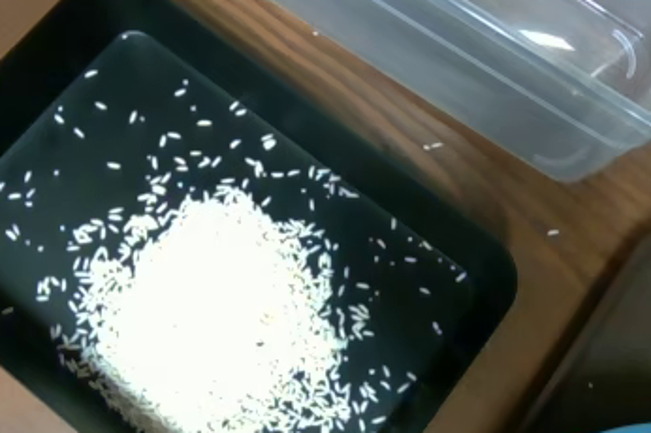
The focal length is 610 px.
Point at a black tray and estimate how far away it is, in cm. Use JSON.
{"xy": [115, 29], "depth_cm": 34.1}
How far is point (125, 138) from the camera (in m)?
0.334
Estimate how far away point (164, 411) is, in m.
0.305
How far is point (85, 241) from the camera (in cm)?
32.1
